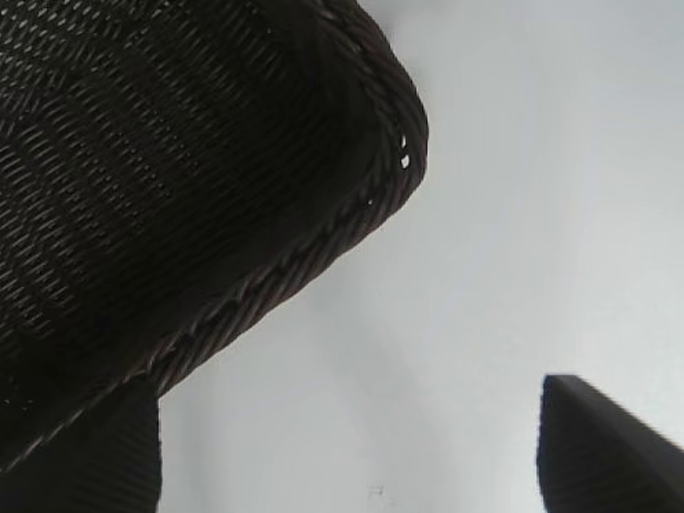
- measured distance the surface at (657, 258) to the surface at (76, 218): 28.2 cm
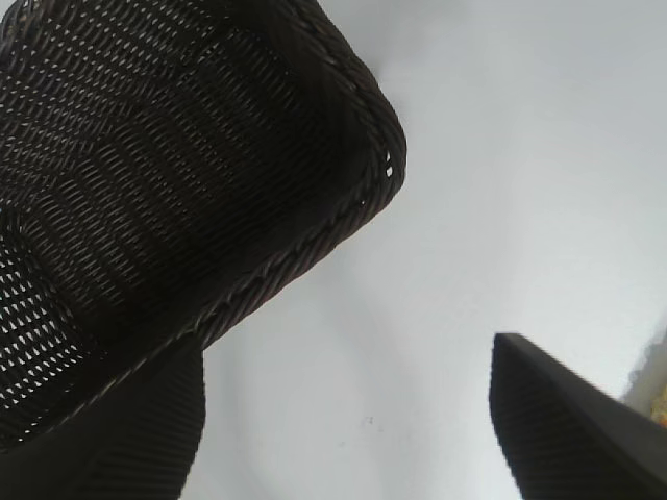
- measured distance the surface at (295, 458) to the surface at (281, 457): 0.9 cm
